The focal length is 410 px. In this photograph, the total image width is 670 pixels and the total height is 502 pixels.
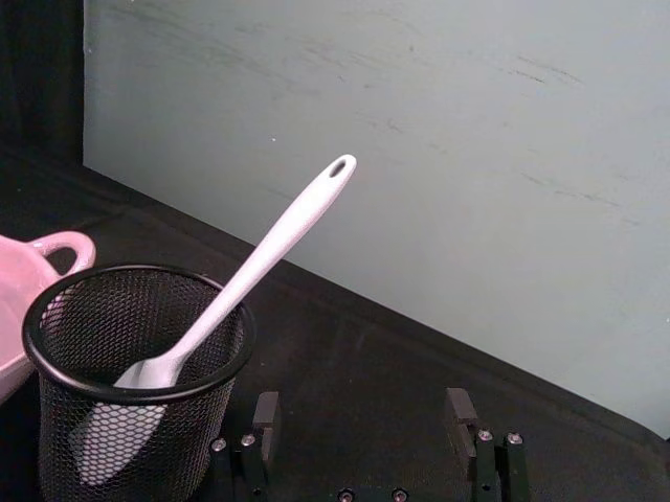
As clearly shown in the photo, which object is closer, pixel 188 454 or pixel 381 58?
pixel 188 454

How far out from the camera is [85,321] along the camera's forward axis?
0.193m

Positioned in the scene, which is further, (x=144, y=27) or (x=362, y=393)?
(x=144, y=27)

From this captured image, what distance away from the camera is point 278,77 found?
2.273 feet

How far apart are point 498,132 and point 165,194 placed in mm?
653

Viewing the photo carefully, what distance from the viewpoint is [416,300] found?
0.778 m

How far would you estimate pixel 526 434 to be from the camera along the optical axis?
1.145ft

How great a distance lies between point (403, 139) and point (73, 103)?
0.644 m

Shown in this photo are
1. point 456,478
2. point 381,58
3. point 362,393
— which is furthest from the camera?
point 381,58

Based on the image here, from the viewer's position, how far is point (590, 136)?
22.94 inches

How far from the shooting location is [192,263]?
16.04 inches

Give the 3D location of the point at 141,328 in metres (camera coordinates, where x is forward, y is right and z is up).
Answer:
(0.214, -0.100, -0.040)

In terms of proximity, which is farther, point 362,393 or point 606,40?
point 606,40

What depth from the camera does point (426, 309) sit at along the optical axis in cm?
77.8

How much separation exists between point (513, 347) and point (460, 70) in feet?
1.604

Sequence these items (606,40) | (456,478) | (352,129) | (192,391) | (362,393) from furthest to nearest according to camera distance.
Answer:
(352,129), (606,40), (362,393), (456,478), (192,391)

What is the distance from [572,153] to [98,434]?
65.8cm

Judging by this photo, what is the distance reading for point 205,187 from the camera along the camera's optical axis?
0.827m

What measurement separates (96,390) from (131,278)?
0.233 feet

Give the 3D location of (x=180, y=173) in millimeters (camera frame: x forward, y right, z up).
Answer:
(833, -312, 160)

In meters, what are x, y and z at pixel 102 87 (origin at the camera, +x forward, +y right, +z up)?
(0.813, -0.462, 0.328)

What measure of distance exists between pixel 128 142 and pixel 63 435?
2.656 ft

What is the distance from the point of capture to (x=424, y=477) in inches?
11.49
